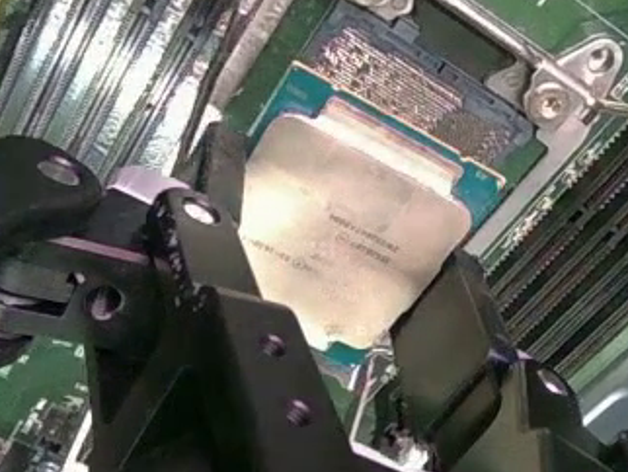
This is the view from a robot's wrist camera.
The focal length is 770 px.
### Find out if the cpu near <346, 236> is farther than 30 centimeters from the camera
No.

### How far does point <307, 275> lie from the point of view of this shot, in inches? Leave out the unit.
5.9

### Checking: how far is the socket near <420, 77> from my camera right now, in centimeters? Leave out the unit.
16.6

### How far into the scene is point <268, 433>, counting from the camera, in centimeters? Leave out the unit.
7.2

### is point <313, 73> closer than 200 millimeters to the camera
Yes.

